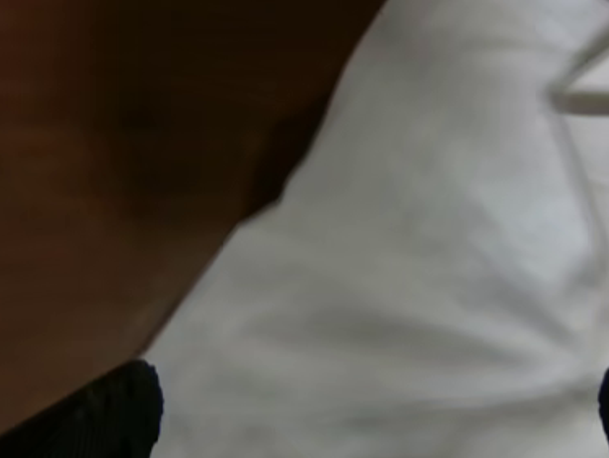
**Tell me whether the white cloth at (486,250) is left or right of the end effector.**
right

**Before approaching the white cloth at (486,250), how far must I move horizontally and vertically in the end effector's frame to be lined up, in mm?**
38 mm right and 28 mm down

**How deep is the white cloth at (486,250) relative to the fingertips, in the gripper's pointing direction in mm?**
approx. 93 mm

